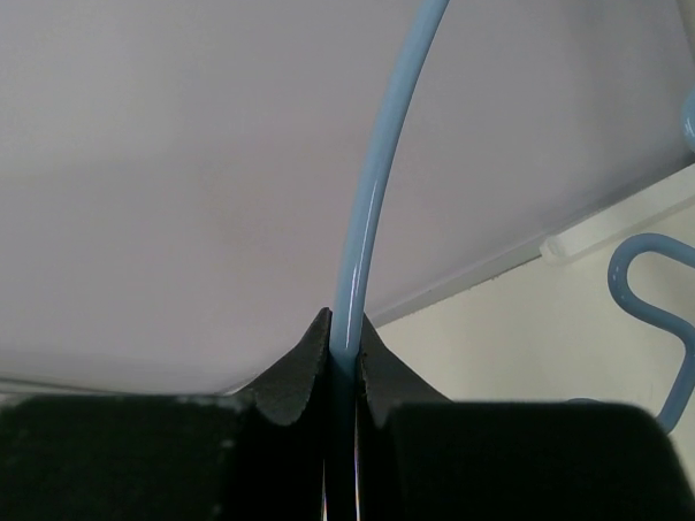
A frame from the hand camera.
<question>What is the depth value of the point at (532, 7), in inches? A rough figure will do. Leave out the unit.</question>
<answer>11</answer>
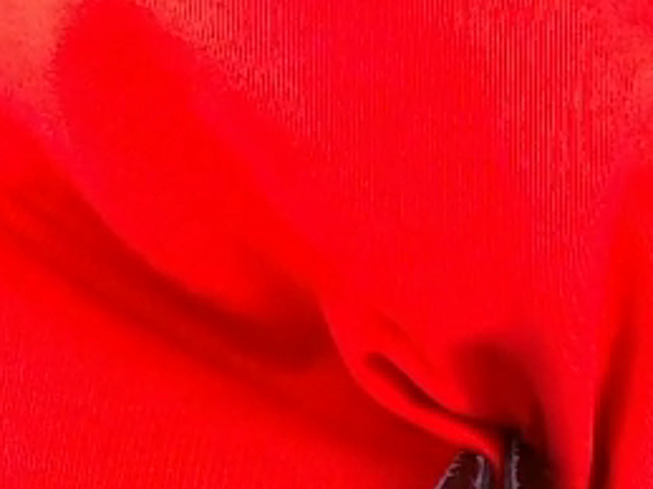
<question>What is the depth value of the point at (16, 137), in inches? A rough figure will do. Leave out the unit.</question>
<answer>6</answer>
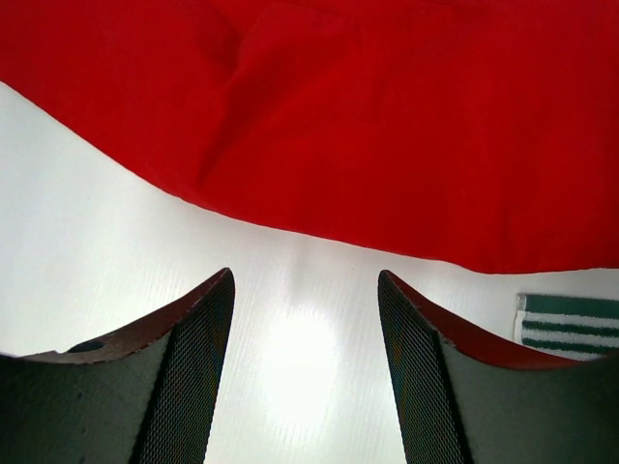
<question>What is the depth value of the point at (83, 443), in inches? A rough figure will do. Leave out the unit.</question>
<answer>2</answer>
